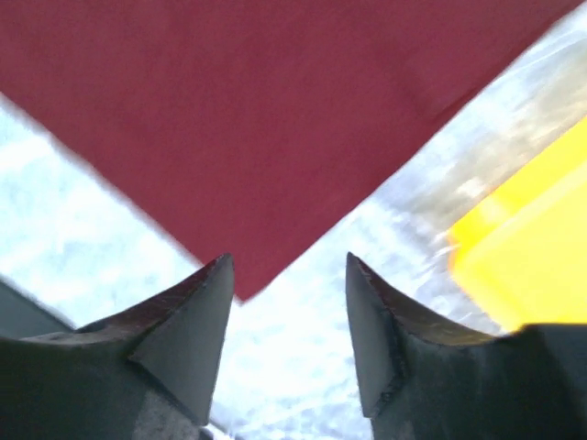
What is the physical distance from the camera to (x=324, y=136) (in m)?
0.278

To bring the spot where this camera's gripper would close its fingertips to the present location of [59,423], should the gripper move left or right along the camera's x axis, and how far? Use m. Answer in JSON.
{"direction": "left", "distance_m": 0.027}

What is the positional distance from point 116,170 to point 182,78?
9.6 centimetres

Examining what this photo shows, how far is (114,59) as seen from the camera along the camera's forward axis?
0.259 metres

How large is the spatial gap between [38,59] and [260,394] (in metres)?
0.367

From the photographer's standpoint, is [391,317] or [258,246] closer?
[391,317]

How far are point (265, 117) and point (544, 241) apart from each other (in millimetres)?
258

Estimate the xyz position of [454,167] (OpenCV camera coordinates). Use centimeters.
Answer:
(12.2, -4.1, 28.6)

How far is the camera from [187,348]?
0.288 ft

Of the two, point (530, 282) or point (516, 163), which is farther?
point (530, 282)

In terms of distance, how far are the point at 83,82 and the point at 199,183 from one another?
4.40 inches

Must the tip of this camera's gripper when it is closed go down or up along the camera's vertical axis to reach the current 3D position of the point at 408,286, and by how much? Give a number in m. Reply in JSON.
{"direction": "down", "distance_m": 0.045}

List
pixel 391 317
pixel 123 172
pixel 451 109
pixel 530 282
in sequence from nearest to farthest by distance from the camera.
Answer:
pixel 391 317 < pixel 451 109 < pixel 123 172 < pixel 530 282

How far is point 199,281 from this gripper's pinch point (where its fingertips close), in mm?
46

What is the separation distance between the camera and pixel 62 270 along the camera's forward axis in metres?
0.333

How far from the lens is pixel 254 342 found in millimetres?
363

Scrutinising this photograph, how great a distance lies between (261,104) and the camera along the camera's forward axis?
269 millimetres

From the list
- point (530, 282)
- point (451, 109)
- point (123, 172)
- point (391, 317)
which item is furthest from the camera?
point (530, 282)

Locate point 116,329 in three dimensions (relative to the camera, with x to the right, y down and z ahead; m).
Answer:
(-0.038, 0.023, 0.074)

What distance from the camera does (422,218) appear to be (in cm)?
30.4

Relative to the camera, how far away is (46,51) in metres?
0.258

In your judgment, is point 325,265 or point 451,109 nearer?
point 451,109

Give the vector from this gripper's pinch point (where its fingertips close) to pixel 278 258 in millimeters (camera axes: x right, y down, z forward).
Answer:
(-15, 17, 173)

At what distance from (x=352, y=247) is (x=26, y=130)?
28.1cm

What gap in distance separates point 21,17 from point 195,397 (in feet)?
0.968

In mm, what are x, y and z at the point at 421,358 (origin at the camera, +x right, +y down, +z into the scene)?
(17, 20, 51)

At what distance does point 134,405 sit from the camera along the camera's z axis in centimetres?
6.4
